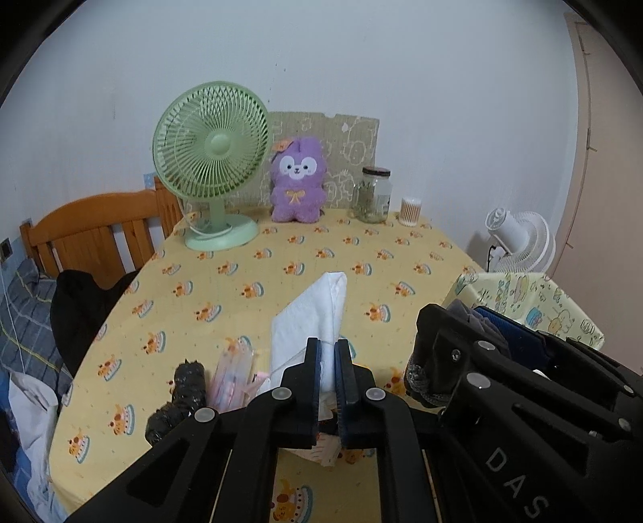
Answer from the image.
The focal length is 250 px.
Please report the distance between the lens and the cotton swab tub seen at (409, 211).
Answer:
24.0 in.
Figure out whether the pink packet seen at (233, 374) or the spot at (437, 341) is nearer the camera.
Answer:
The spot at (437, 341).
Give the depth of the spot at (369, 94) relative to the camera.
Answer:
20.5 in.
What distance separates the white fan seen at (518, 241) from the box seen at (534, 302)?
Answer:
19.4 in.
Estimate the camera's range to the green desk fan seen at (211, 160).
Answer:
13.0 in.
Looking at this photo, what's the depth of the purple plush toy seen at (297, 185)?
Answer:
21.5 in.
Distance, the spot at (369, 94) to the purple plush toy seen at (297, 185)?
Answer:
13.1 in.
